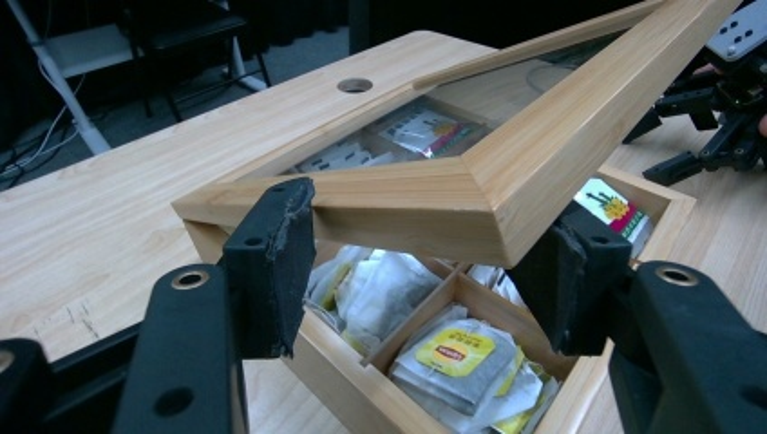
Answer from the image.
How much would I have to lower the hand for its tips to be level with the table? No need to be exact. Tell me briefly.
To bring its tips level with the table, the hand must descend 6 in.
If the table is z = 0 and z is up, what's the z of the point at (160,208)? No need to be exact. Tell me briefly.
Measured up from the table, the point at (160,208) is at 0 in.
